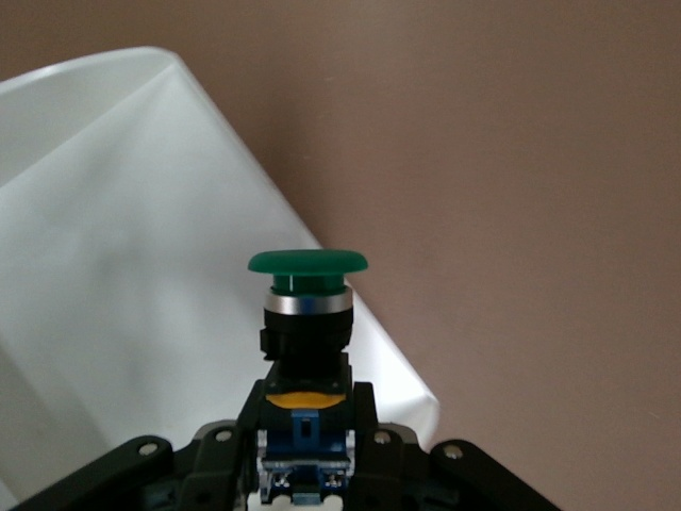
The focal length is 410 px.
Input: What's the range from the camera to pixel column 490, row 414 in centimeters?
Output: 31.0 centimetres
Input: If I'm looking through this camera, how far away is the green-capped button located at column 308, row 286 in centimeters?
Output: 13.4 centimetres
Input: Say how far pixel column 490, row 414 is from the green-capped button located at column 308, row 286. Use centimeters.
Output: 24.1 centimetres
